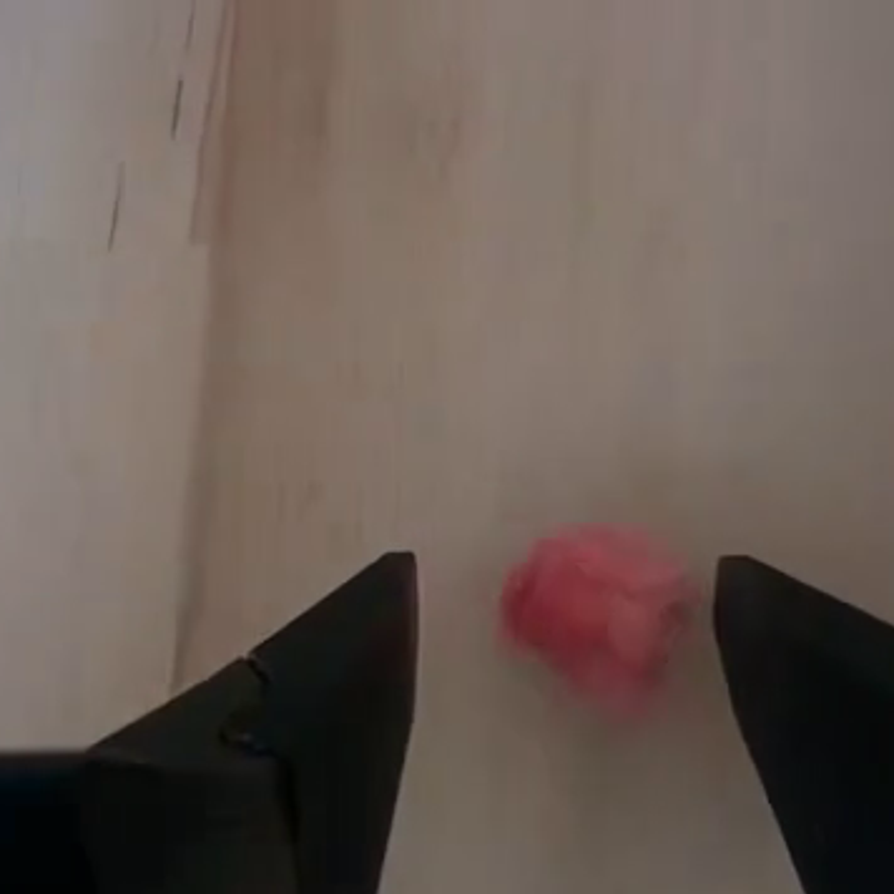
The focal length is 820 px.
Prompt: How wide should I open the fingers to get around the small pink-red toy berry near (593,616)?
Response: 2.7 centimeters, roughly.

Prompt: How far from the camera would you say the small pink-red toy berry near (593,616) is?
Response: Depth: 12.2 centimeters.

